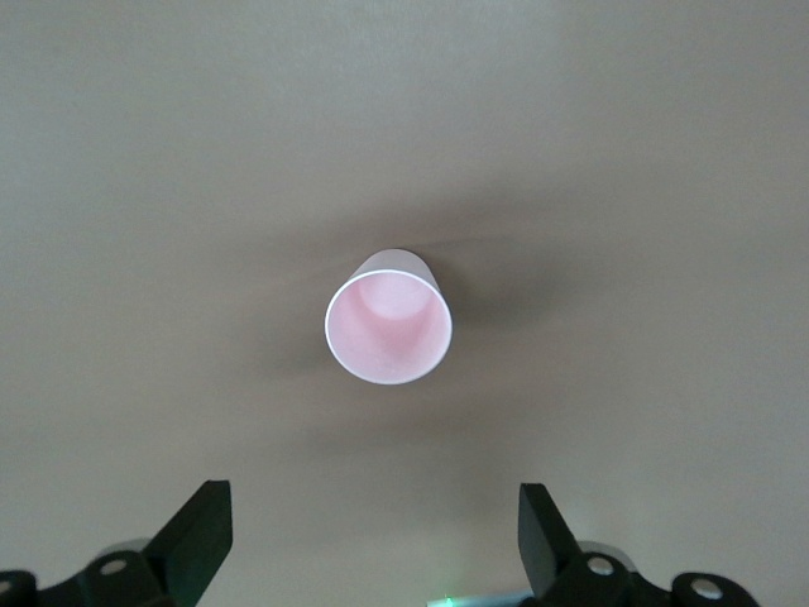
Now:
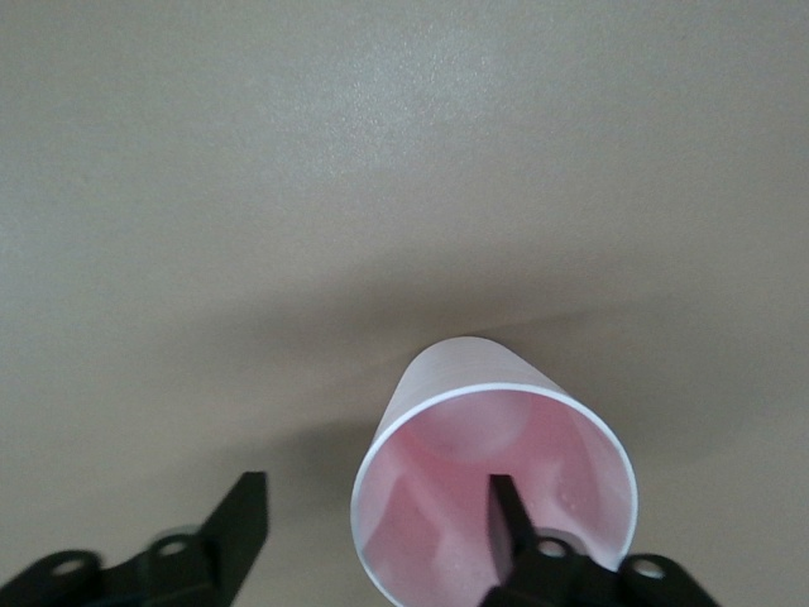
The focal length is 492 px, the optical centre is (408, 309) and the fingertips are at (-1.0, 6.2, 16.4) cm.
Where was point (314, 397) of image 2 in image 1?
[309, 278]
